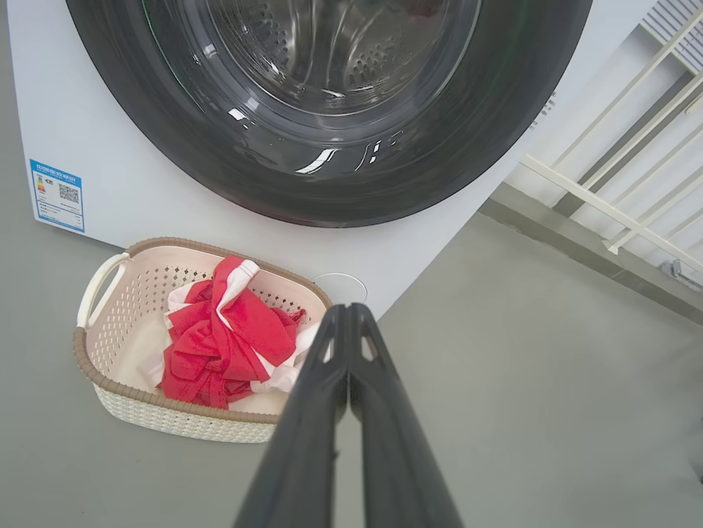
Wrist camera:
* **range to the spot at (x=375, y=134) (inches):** 18.0
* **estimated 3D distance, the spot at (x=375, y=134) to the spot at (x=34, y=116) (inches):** 16.6
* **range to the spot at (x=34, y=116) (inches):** 16.8
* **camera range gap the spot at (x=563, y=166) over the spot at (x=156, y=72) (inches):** 44.0
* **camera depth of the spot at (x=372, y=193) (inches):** 17.6
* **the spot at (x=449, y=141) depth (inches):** 15.9
